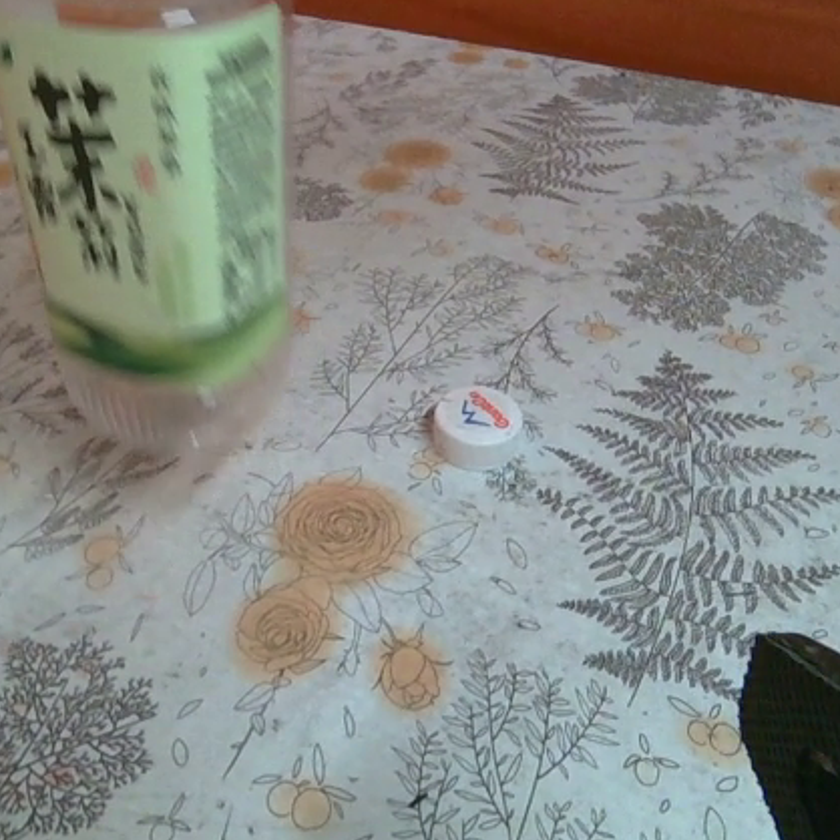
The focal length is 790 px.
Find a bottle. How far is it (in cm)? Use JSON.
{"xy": [133, 35], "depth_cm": 15.4}
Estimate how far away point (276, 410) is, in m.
0.304
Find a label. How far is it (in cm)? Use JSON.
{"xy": [141, 133], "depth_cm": 16.7}
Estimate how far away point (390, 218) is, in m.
0.416
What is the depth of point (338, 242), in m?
0.397
